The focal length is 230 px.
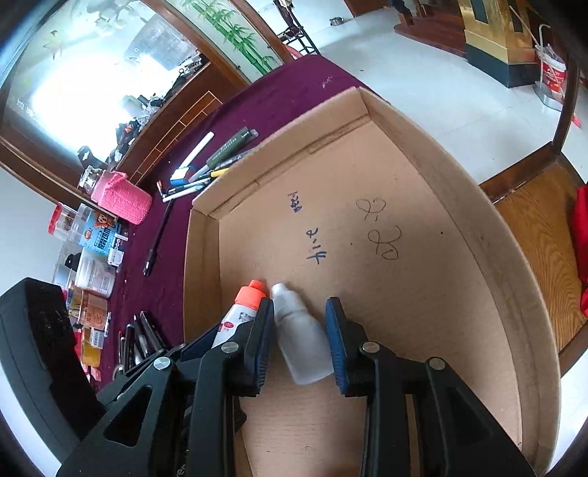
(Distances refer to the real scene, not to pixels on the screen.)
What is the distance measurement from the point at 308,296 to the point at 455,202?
10.9 cm

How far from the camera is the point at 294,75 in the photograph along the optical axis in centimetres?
32.2

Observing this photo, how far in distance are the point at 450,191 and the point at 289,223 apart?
122mm

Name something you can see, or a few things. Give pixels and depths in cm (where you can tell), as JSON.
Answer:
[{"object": "wooden chair", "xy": [544, 228]}, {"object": "orange-capped bottle", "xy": [243, 308], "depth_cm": 15.0}, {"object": "plain white bottle", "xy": [299, 330], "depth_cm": 12.1}, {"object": "tray", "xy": [513, 294]}]

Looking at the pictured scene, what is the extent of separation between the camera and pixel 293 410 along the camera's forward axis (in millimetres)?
121

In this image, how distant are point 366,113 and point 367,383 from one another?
0.199 meters

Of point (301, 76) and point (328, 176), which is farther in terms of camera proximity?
point (301, 76)

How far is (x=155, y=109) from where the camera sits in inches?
30.98

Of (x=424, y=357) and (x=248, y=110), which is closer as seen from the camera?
(x=424, y=357)

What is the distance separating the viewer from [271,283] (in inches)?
6.64

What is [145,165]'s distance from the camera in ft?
3.229

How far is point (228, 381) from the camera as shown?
0.215 feet

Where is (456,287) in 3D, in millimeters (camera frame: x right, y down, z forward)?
(87, 21, 98)

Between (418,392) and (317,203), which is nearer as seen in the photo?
(418,392)

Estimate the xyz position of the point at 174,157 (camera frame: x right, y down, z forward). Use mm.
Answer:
(-293, -218, 458)

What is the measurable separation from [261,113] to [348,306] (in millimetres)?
324

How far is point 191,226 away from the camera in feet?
0.702

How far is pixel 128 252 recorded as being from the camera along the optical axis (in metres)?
0.416
